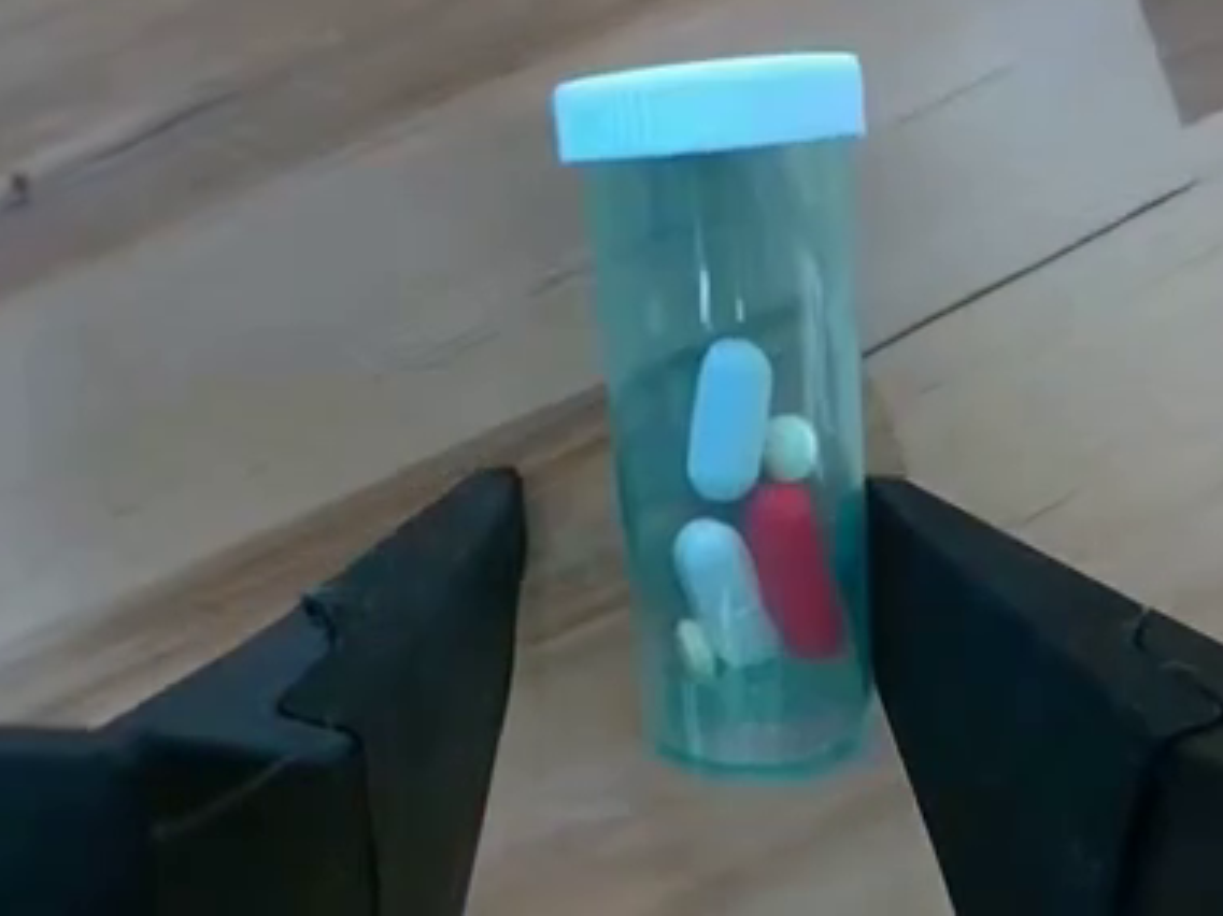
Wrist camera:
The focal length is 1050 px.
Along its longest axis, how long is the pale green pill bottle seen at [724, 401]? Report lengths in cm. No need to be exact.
7 centimetres.

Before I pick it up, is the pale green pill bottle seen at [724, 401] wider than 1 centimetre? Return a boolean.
True

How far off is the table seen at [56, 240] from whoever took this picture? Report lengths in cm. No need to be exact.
12 centimetres.

